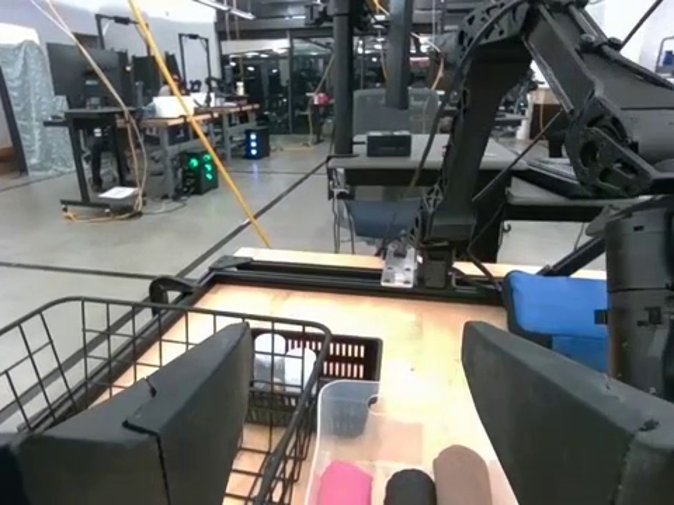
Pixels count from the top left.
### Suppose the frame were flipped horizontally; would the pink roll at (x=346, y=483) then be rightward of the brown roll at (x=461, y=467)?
yes

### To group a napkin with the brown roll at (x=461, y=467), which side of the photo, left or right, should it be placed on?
right

